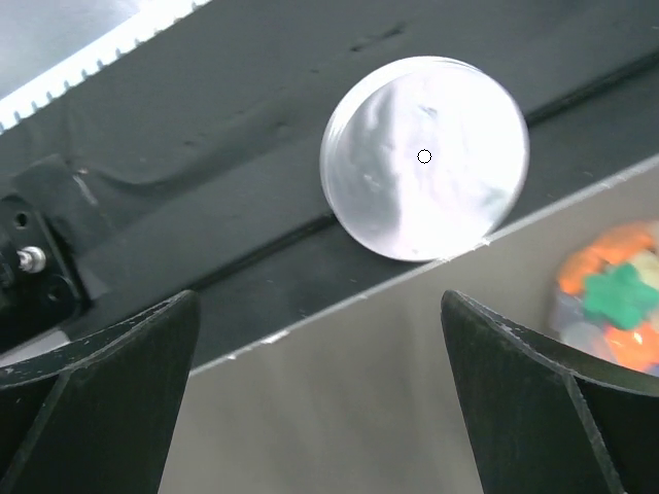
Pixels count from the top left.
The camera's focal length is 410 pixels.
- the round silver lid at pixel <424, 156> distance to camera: 16.8 cm
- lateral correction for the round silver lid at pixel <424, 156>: right
